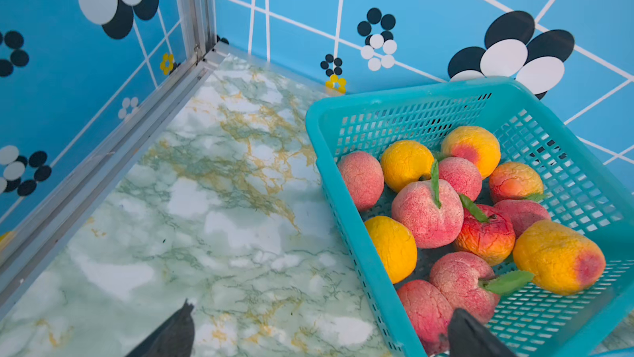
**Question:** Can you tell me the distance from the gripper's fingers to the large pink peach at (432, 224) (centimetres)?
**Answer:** 22

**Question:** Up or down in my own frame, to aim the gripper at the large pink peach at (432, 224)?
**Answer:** down

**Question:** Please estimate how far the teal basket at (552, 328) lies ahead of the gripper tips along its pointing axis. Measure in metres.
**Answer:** 0.08

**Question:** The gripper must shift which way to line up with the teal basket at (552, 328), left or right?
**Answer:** right

